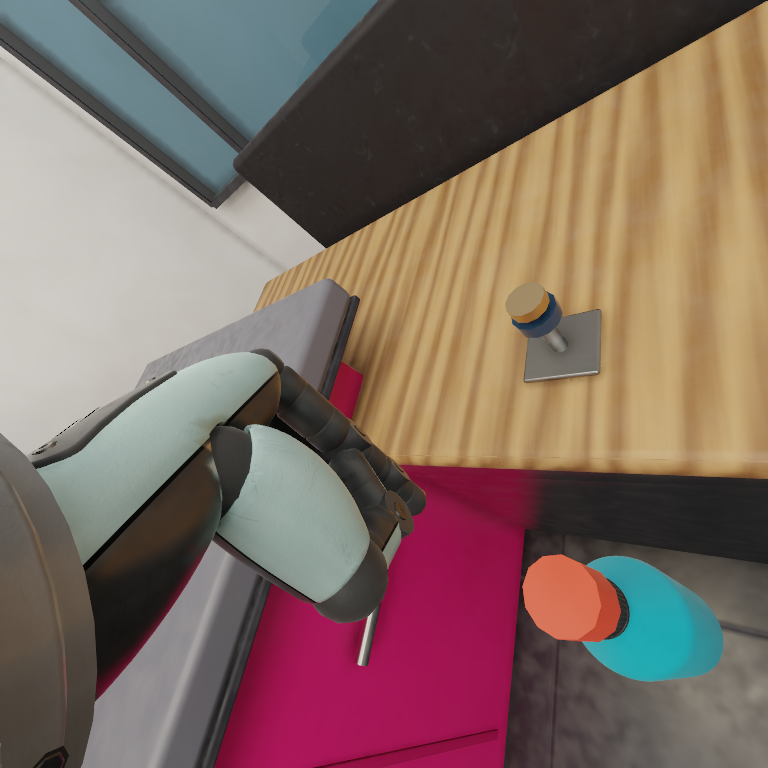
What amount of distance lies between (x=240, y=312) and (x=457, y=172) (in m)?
1.256

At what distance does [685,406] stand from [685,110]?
432 millimetres

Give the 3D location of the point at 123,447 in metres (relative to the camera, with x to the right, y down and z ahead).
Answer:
(-0.040, 0.010, 0.060)

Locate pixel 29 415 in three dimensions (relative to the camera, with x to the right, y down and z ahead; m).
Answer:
(-1.134, 0.101, 1.266)

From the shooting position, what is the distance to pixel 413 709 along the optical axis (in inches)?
29.57

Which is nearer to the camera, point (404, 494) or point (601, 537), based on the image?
point (404, 494)

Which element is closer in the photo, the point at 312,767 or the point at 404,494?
the point at 404,494

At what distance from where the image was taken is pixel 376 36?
2.284 ft

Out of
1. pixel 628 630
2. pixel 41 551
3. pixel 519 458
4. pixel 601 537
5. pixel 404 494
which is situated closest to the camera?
pixel 41 551

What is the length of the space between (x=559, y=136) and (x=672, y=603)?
2.397 feet

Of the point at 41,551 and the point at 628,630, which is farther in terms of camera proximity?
the point at 628,630

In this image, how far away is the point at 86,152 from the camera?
1.459 metres

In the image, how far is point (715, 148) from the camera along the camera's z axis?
18.76 inches

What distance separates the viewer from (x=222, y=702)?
44.7cm

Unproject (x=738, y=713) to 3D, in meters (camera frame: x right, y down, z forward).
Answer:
(0.671, 0.623, 0.748)

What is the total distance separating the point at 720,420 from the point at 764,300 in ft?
0.416

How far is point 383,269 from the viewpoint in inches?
34.85

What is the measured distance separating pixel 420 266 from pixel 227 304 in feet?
4.167

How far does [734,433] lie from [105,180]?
1.954 meters

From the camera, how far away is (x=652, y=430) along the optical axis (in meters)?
0.389

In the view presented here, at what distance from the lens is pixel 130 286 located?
1.514 metres

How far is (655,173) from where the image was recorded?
1.699ft

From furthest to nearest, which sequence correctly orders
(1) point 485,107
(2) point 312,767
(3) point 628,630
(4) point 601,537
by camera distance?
(4) point 601,537 > (1) point 485,107 > (2) point 312,767 > (3) point 628,630
